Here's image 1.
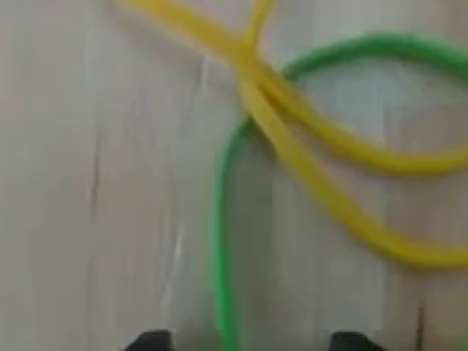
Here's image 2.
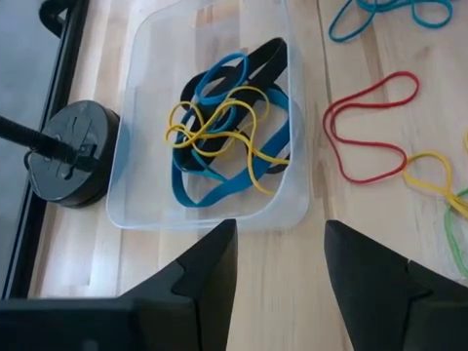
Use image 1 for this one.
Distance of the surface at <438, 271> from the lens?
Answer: 4.4 inches.
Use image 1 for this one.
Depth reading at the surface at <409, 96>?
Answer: 4.5 inches.
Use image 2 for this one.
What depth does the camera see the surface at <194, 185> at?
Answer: 11.9 inches.
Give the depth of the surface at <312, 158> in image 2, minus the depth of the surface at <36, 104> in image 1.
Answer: 5.7 inches.
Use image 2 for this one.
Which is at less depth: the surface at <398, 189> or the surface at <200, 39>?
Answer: The surface at <398, 189>.
